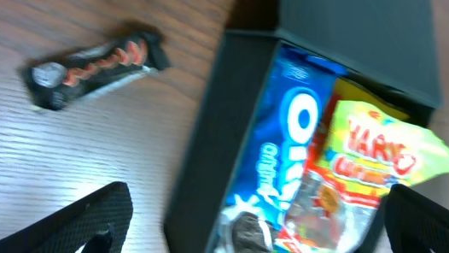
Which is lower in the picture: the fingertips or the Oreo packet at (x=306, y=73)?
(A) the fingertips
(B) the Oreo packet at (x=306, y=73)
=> A
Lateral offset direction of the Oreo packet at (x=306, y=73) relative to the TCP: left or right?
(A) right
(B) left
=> A
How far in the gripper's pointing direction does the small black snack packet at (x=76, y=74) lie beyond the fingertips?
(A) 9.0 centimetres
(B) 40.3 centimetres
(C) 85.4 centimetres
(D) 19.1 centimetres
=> A
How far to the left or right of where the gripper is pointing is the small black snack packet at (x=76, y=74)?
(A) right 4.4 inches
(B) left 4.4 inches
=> B
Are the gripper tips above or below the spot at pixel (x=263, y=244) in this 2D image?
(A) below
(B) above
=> B
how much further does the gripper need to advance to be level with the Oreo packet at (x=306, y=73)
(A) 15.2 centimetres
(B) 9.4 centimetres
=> B
